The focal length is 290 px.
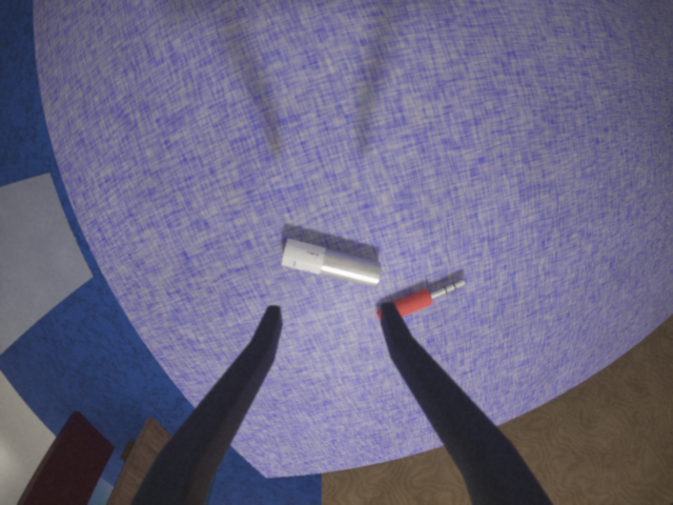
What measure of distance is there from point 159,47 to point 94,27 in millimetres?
82

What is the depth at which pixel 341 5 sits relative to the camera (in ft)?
0.47

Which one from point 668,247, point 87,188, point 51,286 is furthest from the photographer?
point 51,286

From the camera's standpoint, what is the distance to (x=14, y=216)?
2.410 ft

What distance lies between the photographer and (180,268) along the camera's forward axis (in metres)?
0.21

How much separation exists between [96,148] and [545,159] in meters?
0.35

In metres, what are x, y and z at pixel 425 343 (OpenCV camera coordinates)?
(0.077, 0.078, 0.238)

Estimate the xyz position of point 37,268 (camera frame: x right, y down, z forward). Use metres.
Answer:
(-1.350, 0.074, 0.837)

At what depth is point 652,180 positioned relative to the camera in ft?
0.60

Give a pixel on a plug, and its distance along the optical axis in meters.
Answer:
[424,298], 0.208 meters

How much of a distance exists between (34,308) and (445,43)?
1556mm

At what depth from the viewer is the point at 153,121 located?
0.543 feet

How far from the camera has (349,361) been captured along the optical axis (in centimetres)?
24.3

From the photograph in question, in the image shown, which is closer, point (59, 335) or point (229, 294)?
point (229, 294)

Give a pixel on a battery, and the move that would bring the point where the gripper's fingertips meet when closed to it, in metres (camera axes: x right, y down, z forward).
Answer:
(331, 263), offset (-0.001, -0.020, 0.067)

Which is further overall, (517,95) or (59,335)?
(59,335)

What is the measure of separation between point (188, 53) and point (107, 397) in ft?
8.19

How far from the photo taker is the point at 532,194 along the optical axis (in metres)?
0.19

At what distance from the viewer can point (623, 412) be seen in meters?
0.36
